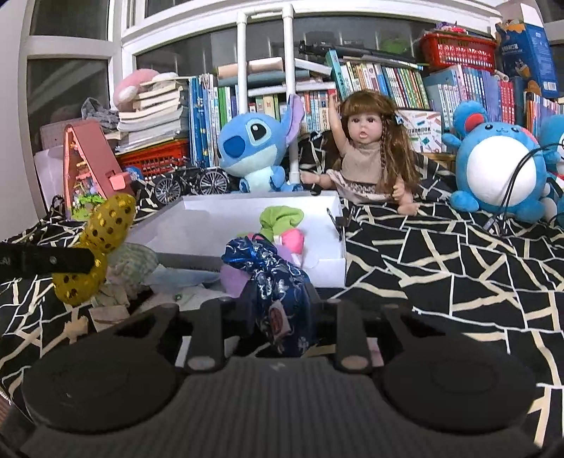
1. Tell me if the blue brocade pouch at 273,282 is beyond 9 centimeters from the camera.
yes
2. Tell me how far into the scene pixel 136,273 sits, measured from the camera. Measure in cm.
Close to 24.5 centimeters.
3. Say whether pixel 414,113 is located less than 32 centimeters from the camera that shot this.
no
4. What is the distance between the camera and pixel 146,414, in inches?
Estimated at 1.5 inches.
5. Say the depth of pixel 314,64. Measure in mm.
Depth: 517 millimeters.
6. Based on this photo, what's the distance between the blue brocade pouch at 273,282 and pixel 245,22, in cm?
Roughly 62.3 centimeters in a straight line.
